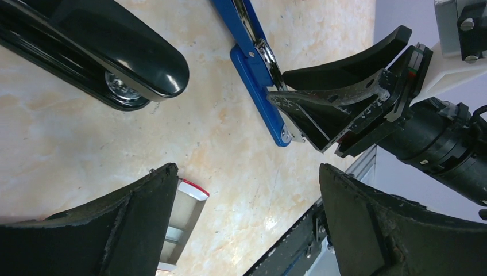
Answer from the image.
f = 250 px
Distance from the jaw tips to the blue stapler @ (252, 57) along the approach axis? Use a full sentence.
The approach depth from the fingertips to the blue stapler @ (252, 57) is about 130 mm.
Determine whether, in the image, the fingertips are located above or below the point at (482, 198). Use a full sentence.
In the image, the fingertips are above the point at (482, 198).
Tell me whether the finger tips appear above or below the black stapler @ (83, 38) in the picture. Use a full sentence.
The finger tips appear below the black stapler @ (83, 38) in the picture.
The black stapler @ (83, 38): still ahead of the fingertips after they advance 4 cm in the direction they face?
no
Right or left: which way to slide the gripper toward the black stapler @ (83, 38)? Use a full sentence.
With respect to the fingers, the black stapler @ (83, 38) is located on the left.
